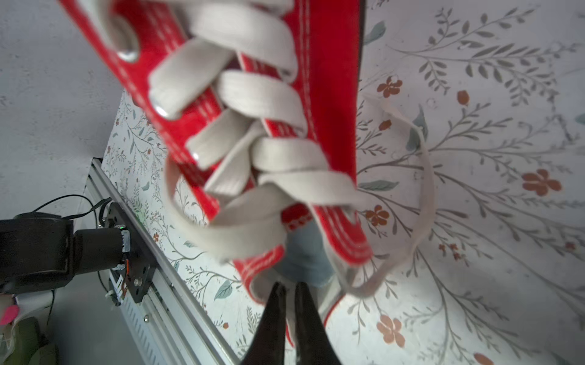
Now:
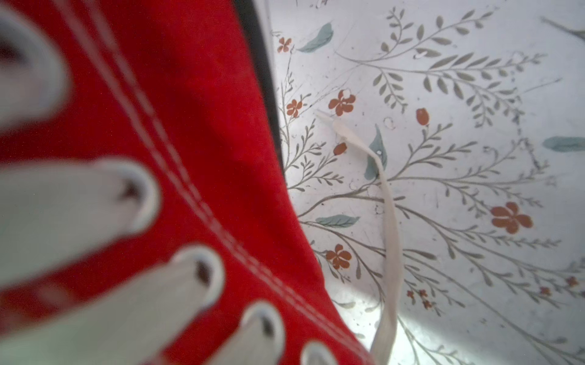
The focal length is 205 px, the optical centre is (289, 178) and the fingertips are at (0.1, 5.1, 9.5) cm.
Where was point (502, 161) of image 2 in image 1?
[536, 134]
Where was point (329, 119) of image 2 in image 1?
[376, 100]
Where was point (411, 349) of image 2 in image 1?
[439, 295]
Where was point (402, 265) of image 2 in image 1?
[434, 222]
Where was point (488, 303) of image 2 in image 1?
[515, 255]
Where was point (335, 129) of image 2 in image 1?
[382, 108]
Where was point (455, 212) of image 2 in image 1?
[488, 177]
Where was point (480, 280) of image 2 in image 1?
[508, 236]
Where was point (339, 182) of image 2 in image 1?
[382, 153]
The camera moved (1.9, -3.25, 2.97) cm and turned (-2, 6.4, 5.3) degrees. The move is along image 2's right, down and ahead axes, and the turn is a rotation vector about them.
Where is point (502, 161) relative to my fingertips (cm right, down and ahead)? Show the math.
In image 1: (536, 134)
Lens distortion: small
Corrected for the turn = (536, 134) rotated by (2, -6.4, -5.3) degrees = (484, 113)
Parallax in y = 113 - 161 = -48 px
Pixels from centre = 113 - 178 = -65 px
Depth = (focal length · move down - pixels from centre · move ahead) / parallax = (205 · (-3.25) - (-65) · 2.97) / (-48) = (-666.25 - (-193.05)) / (-48) = -473.2 / (-48) = 9.9 cm
Right of the camera = (x - centre x) · depth / focal length = (502 - 289) · 9.9 / 205 = 10.3 cm
Down from the camera = (y - centre y) · depth / focal length = (161 - 178) · 9.9 / 205 = -0.8 cm
Offset = (right, down, depth) - fingertips = (10.3, -0.8, 9.9) - (0.1, 5.1, 9.5) = (10.2, -5.9, 0.4) cm
Would closing now pinch that exact spot? no
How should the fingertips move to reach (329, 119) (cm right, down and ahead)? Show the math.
In image 1: (376, 100)
Lens distortion: small, but non-square pixels can throw off triangulation
Depth ≈ 14.2 cm
Right of the camera ≈ 2.7 cm
Down from the camera ≈ -3.8 cm
Offset = (right, down, depth) - fingertips = (2.7, -3.8, 14.2) - (0.1, 5.1, 9.5) = (2.6, -8.9, 4.7) cm
Would closing now pinch that exact spot? no
